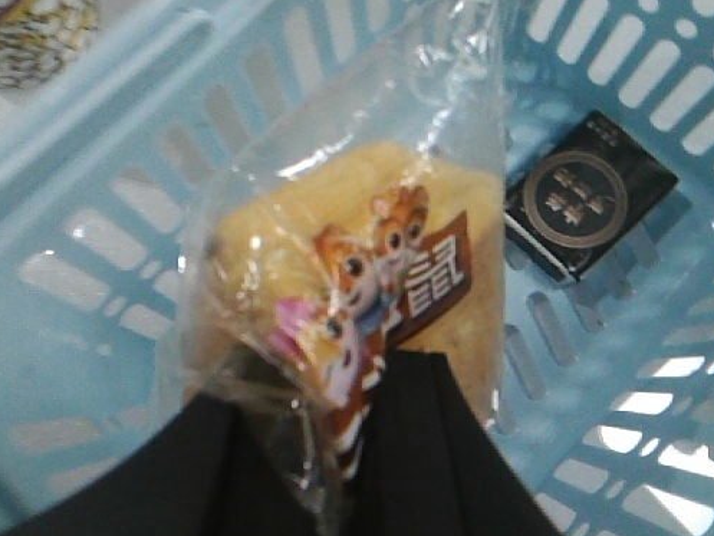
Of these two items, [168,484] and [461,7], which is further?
[461,7]

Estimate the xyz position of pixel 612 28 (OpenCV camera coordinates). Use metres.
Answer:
(0.116, -0.109, 0.322)

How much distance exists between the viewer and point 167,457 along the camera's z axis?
0.08 m

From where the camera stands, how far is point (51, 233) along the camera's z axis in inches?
8.34

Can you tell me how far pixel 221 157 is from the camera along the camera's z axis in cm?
27.0

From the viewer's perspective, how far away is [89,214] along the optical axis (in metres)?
0.22

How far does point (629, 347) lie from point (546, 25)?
0.532ft

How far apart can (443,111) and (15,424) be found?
146 mm

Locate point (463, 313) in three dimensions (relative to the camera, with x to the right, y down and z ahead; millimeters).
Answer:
(21, 9, 142)

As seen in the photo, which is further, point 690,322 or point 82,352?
point 690,322

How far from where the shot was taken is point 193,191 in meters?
0.27

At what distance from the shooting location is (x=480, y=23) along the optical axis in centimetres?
15.1

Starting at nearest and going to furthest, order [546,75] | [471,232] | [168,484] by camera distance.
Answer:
[168,484] → [471,232] → [546,75]

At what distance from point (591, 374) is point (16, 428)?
25.1cm

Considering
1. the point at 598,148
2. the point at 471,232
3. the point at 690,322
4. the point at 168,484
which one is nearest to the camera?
the point at 168,484

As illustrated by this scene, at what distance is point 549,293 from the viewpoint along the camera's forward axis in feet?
1.15

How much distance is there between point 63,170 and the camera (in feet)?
0.67

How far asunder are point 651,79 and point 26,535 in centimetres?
32.9

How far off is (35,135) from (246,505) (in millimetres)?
146

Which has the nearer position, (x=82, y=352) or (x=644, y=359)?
(x=82, y=352)

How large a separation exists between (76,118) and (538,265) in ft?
0.76

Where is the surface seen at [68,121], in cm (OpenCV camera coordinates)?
(-8.0, -4.1, 19.3)

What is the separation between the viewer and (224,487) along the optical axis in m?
0.08
